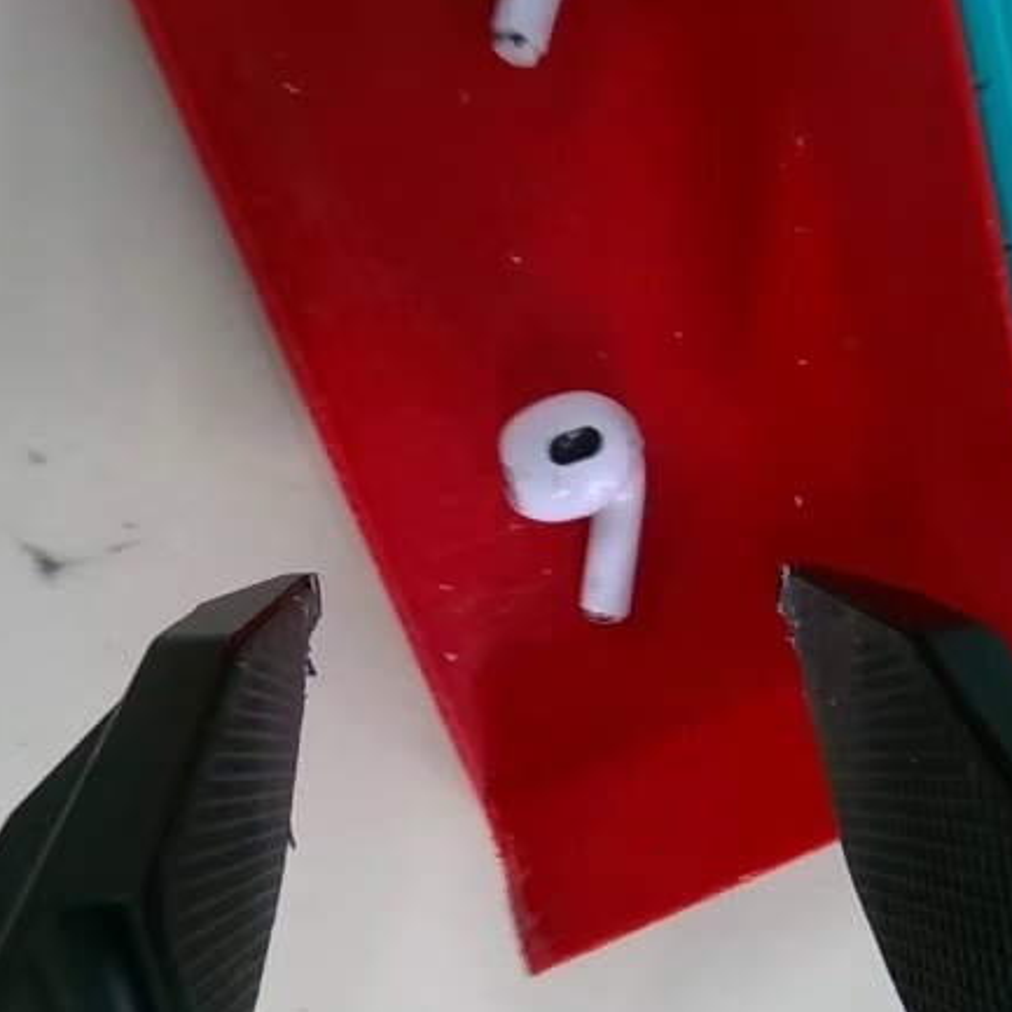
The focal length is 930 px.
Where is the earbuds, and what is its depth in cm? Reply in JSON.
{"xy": [578, 484], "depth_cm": 14.1}
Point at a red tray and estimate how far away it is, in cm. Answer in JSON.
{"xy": [751, 382], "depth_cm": 15.9}
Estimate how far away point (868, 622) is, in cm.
8.5
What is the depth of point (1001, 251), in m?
0.12
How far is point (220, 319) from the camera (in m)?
0.15
